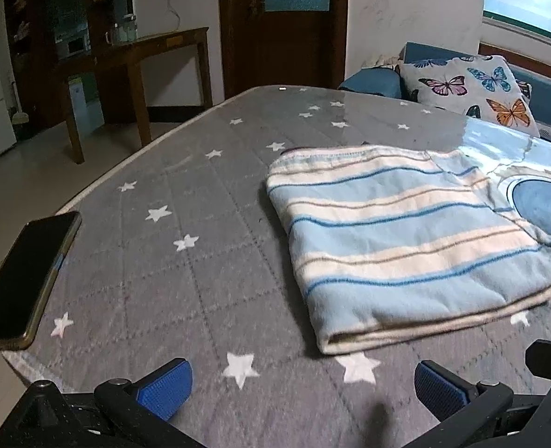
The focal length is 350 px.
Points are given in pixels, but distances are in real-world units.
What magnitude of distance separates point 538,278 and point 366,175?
0.568ft

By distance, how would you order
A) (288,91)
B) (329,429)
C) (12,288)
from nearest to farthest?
(329,429) → (12,288) → (288,91)

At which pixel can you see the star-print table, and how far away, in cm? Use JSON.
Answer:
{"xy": [153, 277], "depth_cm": 24.8}

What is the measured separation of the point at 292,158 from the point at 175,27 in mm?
2531

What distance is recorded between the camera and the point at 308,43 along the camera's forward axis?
213.6 centimetres

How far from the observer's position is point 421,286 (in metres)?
0.20

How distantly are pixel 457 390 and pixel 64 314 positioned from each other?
0.836 feet

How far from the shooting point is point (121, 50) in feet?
5.37

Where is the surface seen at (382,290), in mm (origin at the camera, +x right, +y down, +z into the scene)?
(63, 38, 195)

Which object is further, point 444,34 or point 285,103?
point 444,34

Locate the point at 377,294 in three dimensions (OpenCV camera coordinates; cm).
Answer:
(5.8, 3.9, 18.9)

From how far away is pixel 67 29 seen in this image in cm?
313.0

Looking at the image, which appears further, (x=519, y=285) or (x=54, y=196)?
(x=54, y=196)

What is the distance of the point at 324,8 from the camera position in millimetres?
2053

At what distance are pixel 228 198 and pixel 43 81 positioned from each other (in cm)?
422.3

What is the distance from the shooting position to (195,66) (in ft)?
7.81

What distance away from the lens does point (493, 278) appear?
0.20m

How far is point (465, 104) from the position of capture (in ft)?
4.36
